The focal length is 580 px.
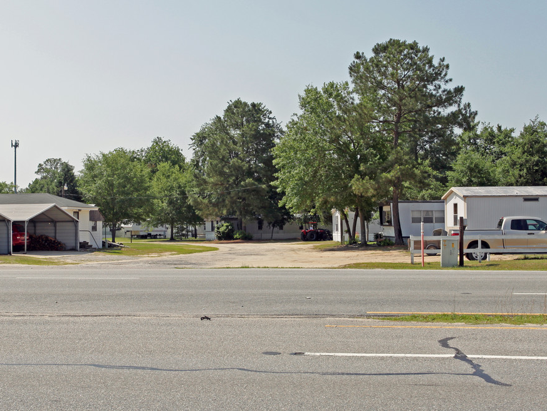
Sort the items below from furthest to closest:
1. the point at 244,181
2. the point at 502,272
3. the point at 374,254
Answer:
the point at 244,181
the point at 374,254
the point at 502,272

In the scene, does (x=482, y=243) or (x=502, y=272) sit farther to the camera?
(x=482, y=243)

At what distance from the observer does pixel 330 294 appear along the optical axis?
12.1 m

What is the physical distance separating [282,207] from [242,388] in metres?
61.2

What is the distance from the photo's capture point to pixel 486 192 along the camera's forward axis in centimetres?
3183

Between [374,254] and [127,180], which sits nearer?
[374,254]

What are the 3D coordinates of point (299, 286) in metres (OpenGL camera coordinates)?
(0.61, -1.91, -13.64)

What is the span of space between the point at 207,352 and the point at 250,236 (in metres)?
59.0

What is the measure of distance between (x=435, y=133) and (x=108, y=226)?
43.1m

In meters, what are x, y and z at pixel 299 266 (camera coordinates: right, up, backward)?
(1.09, -2.58, -24.47)

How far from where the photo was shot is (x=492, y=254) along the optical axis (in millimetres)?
27409

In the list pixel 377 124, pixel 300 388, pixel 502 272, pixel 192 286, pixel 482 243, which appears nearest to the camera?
pixel 300 388

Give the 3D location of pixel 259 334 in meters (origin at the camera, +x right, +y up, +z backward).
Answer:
(-0.20, -1.77, -7.95)

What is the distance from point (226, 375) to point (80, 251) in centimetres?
3330

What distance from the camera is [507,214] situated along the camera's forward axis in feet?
104

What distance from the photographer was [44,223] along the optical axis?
125 ft

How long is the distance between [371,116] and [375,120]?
1.16 m

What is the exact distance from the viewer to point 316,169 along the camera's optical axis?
42.0 meters

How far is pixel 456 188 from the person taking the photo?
109 feet

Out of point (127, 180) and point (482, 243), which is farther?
point (127, 180)

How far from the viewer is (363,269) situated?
2023 cm

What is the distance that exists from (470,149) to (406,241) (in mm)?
36475

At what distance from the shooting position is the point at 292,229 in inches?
2782
